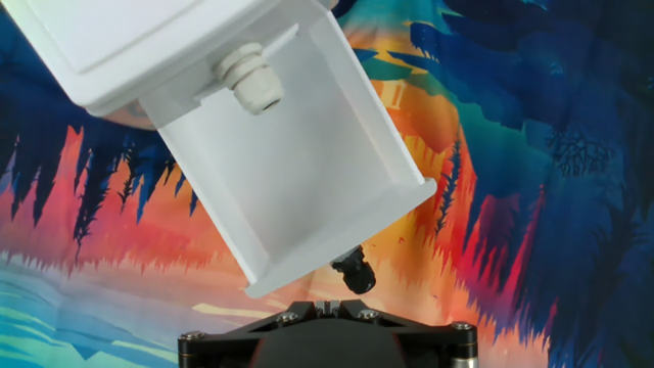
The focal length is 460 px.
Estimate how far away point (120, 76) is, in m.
0.23
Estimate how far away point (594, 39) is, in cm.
44.3
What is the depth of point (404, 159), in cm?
36.4
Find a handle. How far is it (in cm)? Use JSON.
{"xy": [356, 271], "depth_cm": 36.7}
